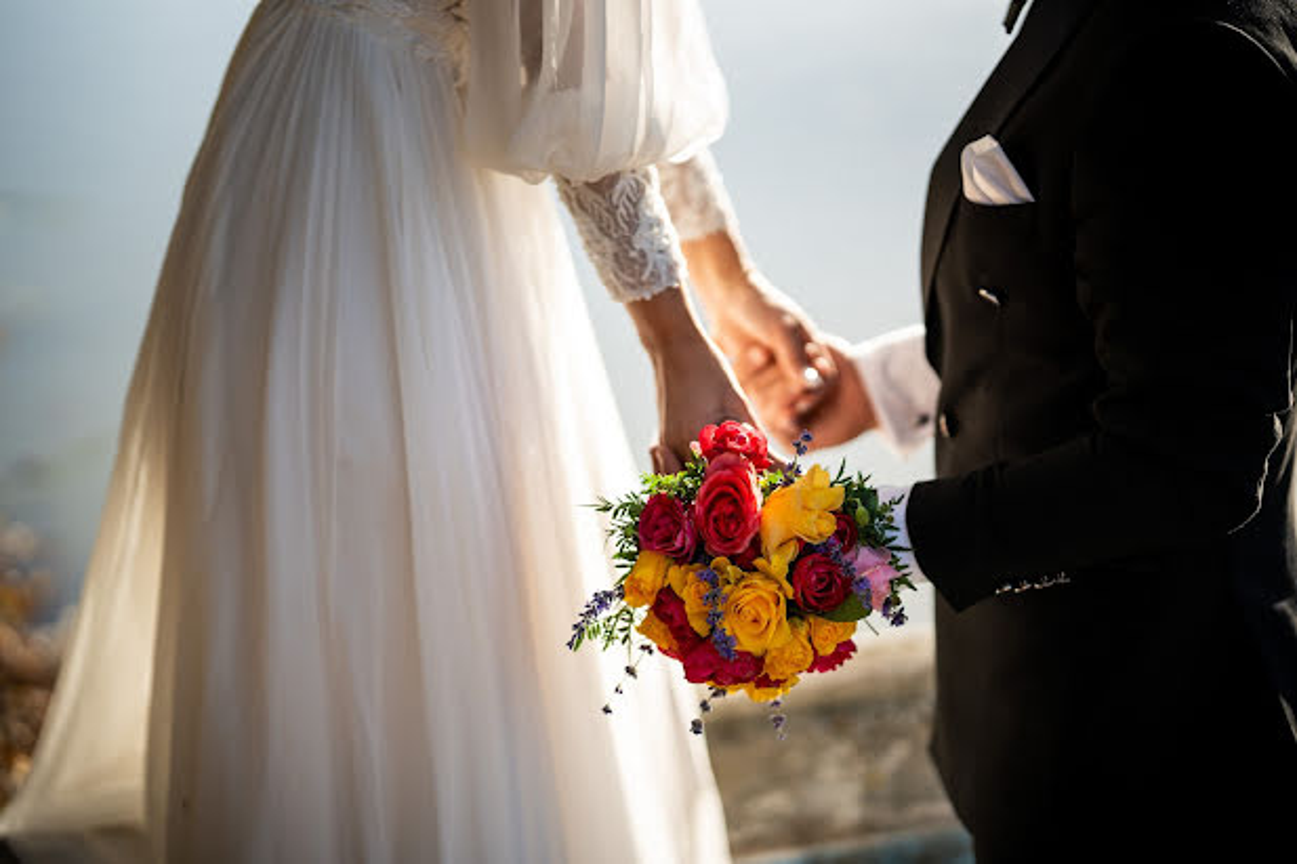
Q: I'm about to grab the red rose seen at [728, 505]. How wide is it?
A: About 51 mm
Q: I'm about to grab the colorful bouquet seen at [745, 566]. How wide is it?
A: About 250 mm
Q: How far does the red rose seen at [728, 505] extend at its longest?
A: About 78 mm
